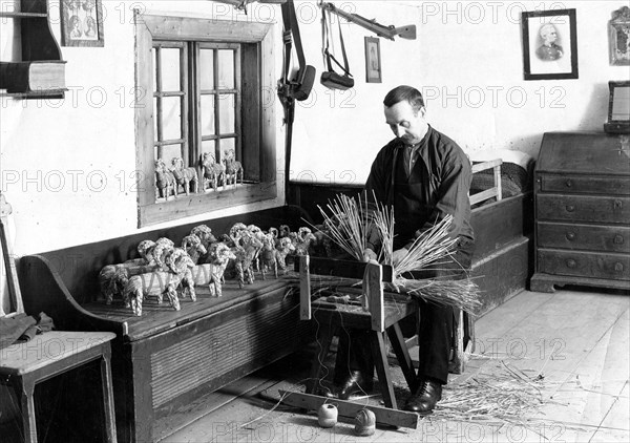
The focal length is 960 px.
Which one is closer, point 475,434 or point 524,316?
point 475,434

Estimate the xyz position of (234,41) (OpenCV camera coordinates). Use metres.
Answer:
(-0.54, -1.21, 6.43)

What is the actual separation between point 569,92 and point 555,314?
7.56ft

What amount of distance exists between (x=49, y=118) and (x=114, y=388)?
4.77ft

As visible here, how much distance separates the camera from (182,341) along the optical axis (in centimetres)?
481

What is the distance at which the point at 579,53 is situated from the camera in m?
8.59

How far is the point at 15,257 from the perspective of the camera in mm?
4793

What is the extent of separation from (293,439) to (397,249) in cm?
137

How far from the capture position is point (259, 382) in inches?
229

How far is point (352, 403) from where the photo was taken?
5.09 m

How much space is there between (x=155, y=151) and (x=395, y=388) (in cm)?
209

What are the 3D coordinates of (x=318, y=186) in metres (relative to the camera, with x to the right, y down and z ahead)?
(0.03, -0.25, 6.91)

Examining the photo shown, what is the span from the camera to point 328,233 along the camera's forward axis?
244 inches

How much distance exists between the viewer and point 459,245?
18.5 feet

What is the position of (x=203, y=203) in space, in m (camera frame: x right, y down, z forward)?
(-0.72, -0.12, 6.21)

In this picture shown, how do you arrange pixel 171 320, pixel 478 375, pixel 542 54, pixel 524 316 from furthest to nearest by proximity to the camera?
pixel 542 54 > pixel 524 316 > pixel 478 375 > pixel 171 320

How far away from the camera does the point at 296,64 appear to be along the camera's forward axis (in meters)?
7.07

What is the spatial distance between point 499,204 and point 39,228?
4.01 m

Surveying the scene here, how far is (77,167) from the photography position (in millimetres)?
5180

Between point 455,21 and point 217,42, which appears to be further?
point 455,21

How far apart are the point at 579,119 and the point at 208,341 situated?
4.94 metres

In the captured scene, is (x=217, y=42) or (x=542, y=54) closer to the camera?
(x=217, y=42)

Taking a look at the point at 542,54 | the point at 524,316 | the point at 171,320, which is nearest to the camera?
the point at 171,320
